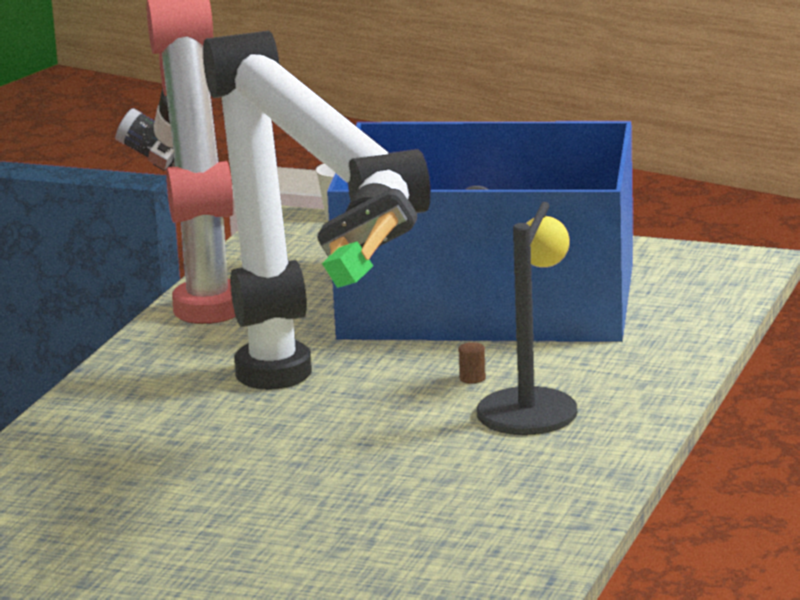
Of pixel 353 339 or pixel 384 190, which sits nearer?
pixel 384 190

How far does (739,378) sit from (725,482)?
0.51 m

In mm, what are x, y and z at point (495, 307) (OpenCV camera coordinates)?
(132, 10, 3789)

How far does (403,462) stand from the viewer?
3.46m

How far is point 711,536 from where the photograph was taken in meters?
5.20

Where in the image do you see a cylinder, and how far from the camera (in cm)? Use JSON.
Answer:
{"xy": [472, 363], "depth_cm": 366.1}

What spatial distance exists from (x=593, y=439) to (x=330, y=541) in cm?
41.7

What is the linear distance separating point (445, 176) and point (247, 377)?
1.732ft

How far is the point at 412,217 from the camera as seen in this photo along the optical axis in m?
3.30

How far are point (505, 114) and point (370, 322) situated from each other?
3593 mm

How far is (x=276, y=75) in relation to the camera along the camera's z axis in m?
3.57

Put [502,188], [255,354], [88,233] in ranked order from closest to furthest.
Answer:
1. [255,354]
2. [502,188]
3. [88,233]

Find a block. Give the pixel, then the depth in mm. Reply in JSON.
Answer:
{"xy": [347, 264], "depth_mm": 3199}

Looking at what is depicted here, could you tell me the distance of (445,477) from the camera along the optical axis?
11.187 feet

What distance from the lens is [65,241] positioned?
5.38 meters

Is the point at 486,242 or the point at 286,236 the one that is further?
the point at 286,236

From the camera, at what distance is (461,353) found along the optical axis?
3.66 meters

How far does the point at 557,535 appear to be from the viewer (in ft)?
10.66

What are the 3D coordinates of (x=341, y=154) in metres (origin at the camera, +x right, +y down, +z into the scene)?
(-0.074, -0.183, 3.466)
